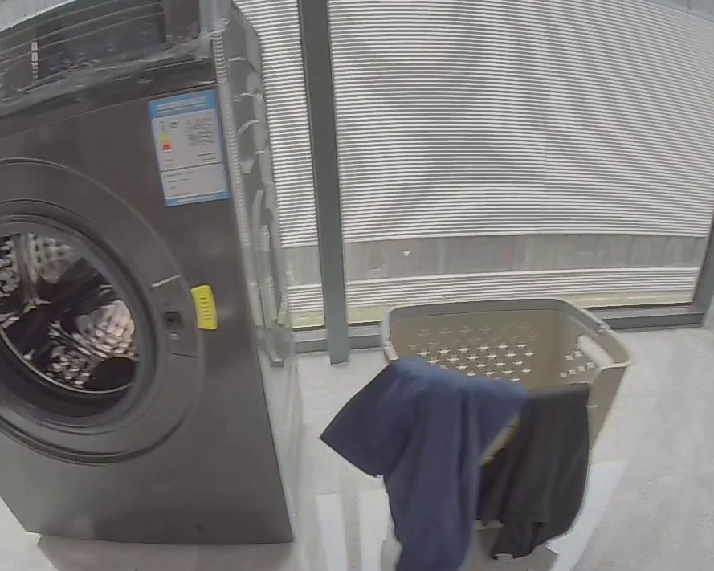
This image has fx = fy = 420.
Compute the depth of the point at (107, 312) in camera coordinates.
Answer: It's 29.0 inches away.
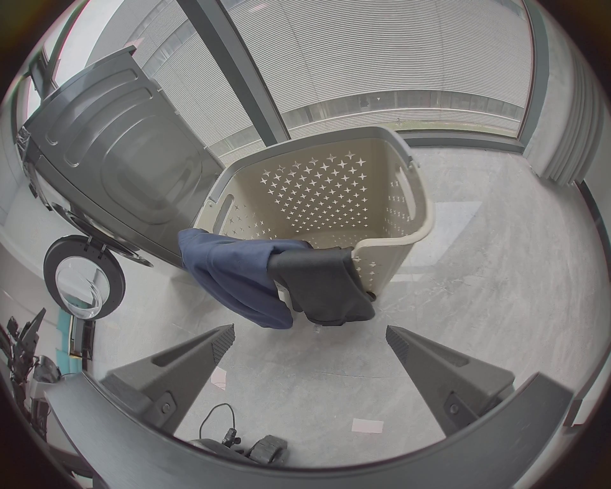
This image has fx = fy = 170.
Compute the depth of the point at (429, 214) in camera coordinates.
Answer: It's 5.7 inches away.
